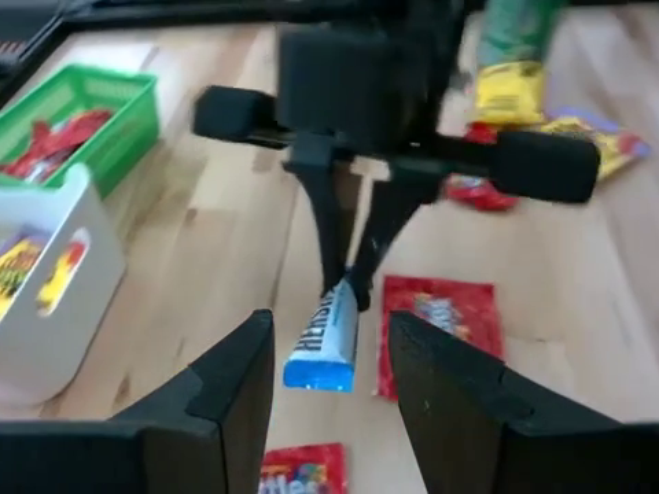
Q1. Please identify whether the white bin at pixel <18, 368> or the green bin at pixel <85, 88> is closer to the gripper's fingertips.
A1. white bin

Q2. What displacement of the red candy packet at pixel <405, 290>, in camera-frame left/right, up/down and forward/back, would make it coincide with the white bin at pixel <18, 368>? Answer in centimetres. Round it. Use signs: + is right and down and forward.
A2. -22, 4, -5

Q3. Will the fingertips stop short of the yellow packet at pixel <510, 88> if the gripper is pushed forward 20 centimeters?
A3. Yes.

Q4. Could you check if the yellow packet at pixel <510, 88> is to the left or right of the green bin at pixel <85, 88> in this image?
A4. right

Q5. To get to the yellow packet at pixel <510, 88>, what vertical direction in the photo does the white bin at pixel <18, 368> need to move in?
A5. up

